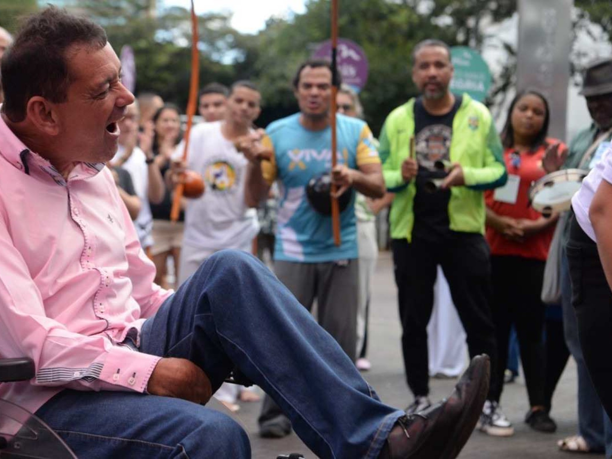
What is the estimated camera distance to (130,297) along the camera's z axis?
3169 mm

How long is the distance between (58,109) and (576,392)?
4.92 m

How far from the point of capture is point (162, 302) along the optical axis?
338 centimetres

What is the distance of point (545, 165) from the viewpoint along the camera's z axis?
19.5 ft

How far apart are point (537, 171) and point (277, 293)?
373 cm

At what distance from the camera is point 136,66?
40.8 m

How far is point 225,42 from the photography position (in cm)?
4483

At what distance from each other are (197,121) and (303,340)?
36.7ft

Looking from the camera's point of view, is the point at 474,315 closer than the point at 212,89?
Yes

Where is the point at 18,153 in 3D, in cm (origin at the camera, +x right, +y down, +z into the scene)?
(-82, -22, 283)

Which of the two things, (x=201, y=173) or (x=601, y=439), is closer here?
(x=601, y=439)

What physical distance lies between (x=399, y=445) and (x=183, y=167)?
4009 millimetres

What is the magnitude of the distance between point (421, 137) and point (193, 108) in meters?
1.35

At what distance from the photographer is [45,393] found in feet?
8.93

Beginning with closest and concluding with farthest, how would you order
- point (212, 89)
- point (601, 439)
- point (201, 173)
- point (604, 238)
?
point (604, 238)
point (601, 439)
point (201, 173)
point (212, 89)

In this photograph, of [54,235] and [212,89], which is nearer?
[54,235]

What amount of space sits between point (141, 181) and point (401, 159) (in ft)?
7.10

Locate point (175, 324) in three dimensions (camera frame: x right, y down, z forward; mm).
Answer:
(-384, 281, 2943)

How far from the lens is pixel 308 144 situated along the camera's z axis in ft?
18.7

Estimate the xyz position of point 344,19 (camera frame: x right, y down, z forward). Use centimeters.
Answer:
(88, -482, 2288)

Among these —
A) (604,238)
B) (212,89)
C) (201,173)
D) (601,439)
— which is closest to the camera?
(604,238)

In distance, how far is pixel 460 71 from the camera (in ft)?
34.9

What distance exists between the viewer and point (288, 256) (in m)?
5.67
